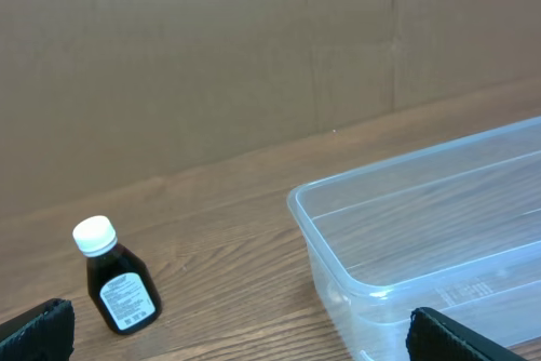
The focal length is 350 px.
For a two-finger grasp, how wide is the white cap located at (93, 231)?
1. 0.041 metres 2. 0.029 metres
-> 2
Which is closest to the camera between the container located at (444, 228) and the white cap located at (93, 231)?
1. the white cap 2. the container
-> 1
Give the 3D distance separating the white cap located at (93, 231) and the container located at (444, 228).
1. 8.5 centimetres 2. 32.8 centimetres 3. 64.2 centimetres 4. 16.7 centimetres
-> 2
